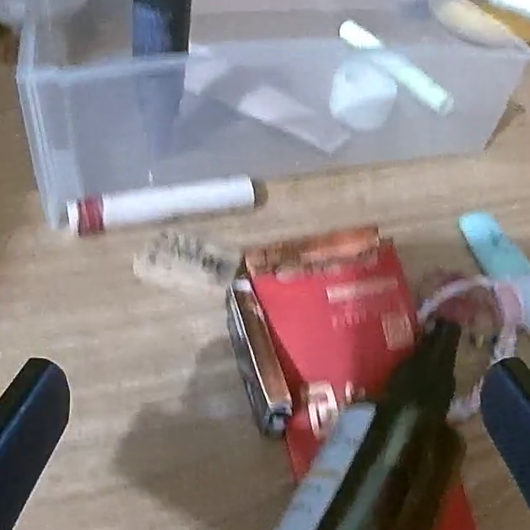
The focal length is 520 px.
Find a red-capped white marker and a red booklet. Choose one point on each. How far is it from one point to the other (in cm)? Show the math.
Red-capped white marker: pixel (162, 206), depth ≈ 22.2 cm
Red booklet: pixel (343, 324), depth ≈ 17.4 cm
Difference in the image plane ≈ 8.4 cm
Depth difference = 22.2 − 17.4 = 4.8 cm
Straight-line distance = √(difference in the image plane² + depth difference²) = √(8.4² + 4.8²) = 9.7 cm
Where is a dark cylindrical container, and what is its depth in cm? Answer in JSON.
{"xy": [158, 16], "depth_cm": 19.9}
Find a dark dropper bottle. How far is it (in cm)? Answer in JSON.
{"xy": [381, 484], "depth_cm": 11.5}
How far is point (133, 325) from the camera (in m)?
0.191
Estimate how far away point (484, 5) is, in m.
0.362
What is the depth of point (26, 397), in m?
0.088
